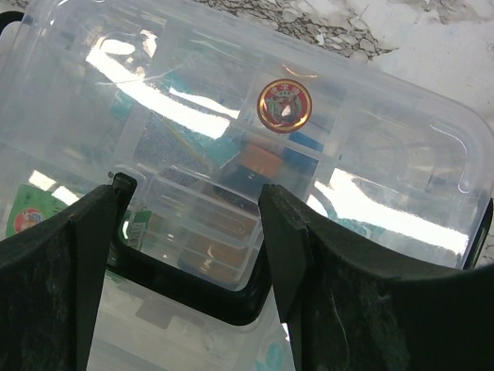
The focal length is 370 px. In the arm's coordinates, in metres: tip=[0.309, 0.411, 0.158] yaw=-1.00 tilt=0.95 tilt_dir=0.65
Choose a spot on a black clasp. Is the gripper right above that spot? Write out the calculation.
Black clasp: pixel (184, 299)
Where the gripper would land: (190, 190)
Offset right in the picture ≈ -0.002 m
Offset up in the picture ≈ -0.044 m
Picture right, in the arm's axes = (cos(yaw), sin(yaw)) = (cos(-1.00), sin(-1.00)) = (0.540, -0.841)
Picture up, in the arm's axes = (-sin(yaw), cos(yaw)) = (0.841, 0.540)
Move = offset right × picture right + offset up × picture up = -0.002 × (0.540, -0.841) + (-0.044) × (0.841, 0.540) = (-0.038, -0.022) m
Goal = tip + move = (0.309, 0.411) + (-0.038, -0.022) = (0.271, 0.389) m
Distance to move = √((-0.038)² + (-0.022)²) = 0.044 m
Lined up (within 0.02 m)? 0.044 ≥ 0.02, so no
